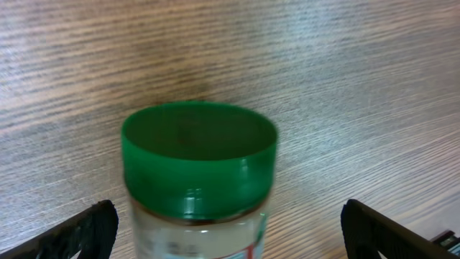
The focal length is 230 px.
Q1. Please report the left/right offset of the green lid from the gripper. A rough figure will do. Use a full sentence.
A1. The TCP must translate sideways to align with the green lid, by 0.01 m left.

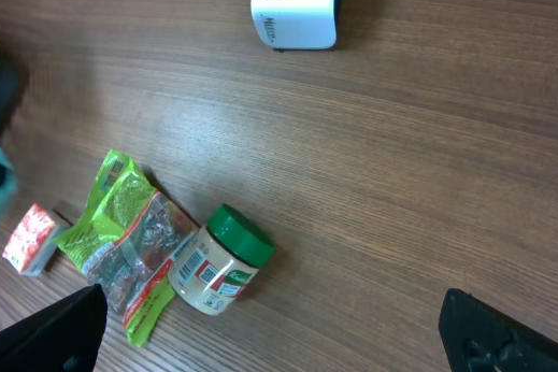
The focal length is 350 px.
Q2. Please report the left/right offset of the green lid from the gripper. A rough figure will do. Use a full sentence.
A2. The TCP must translate sideways to align with the green lid, by 0.03 m left.

